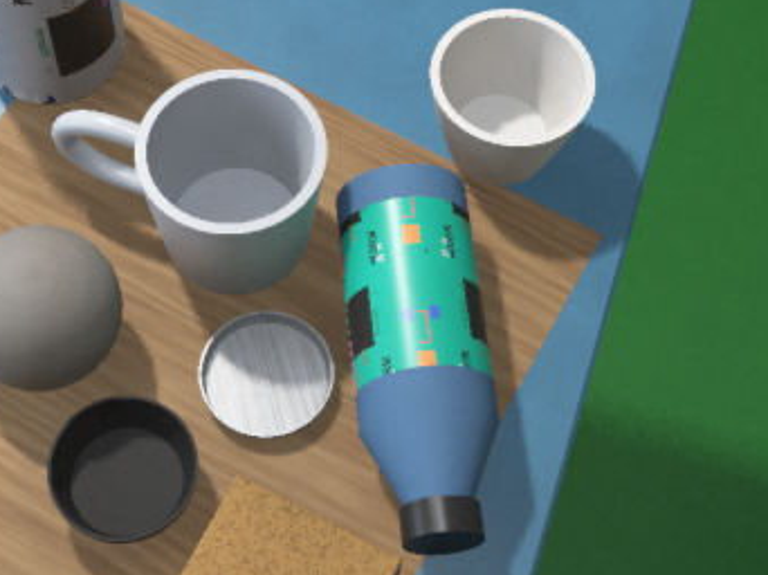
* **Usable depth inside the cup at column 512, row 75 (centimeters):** 4.5
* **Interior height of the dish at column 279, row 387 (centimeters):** 0.6
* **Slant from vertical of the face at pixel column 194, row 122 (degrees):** 5
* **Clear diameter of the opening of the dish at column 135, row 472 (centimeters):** 5.4
